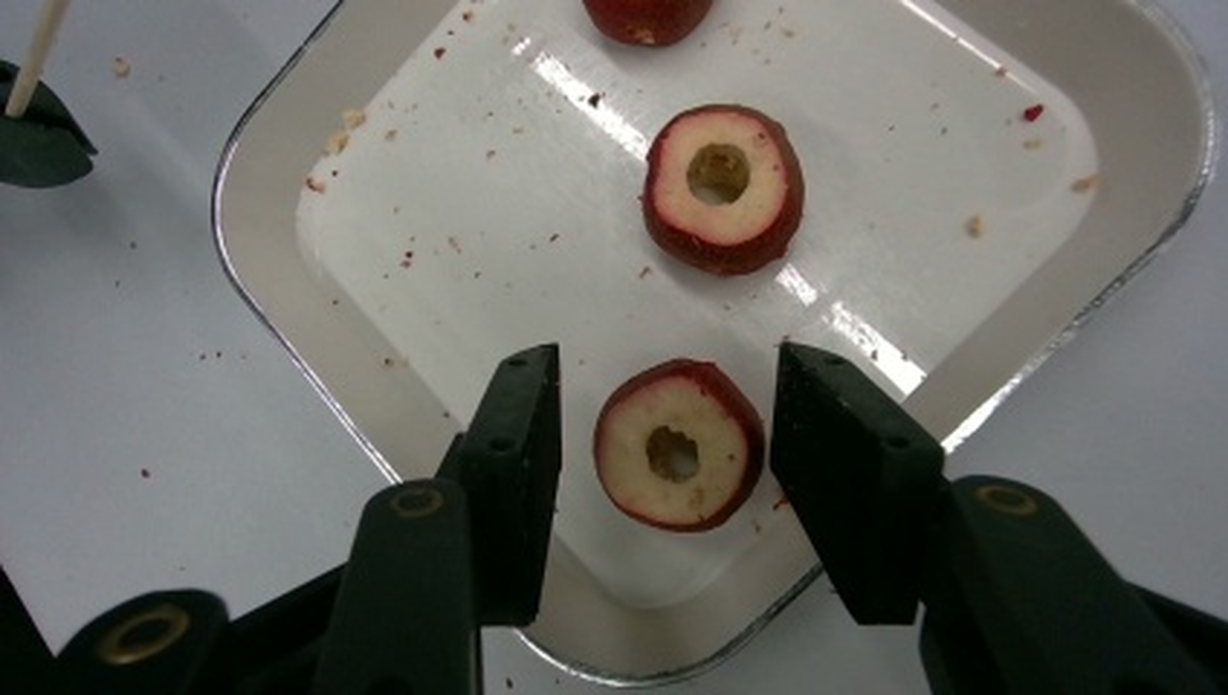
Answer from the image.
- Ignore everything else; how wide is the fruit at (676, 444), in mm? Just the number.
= 28
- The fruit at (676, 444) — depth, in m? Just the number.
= 0.111
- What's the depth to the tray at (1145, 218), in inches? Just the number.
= 4.0
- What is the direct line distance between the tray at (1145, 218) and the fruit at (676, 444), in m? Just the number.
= 0.085
